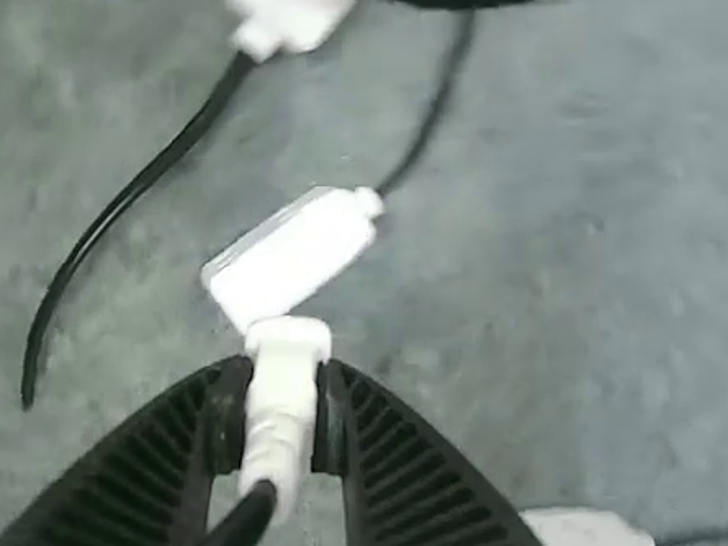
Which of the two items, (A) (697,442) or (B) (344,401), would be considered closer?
(B) (344,401)

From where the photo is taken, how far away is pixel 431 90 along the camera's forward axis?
25.7 centimetres

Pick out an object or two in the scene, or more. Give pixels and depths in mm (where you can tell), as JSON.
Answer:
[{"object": "white socket block", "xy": [292, 252], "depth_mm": 218}, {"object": "small white plug", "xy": [285, 391]}]

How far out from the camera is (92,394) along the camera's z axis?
0.229 m

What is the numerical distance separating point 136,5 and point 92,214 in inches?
2.52

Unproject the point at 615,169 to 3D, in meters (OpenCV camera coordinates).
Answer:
(0.098, -0.040, 0.292)

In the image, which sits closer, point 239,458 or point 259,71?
point 239,458

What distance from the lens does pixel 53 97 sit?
0.212 meters

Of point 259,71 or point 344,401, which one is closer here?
point 344,401

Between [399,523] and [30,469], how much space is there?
0.173 metres

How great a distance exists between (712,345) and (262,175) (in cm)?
21.0

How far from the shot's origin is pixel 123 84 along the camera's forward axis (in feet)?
0.718

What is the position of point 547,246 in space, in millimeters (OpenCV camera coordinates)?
(70, -10, 284)

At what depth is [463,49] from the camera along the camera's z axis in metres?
0.260

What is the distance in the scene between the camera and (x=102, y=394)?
23.0 centimetres

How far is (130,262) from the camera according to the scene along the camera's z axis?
8.93 inches

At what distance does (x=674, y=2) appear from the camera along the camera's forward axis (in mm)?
292

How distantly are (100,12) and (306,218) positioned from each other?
3.37 inches
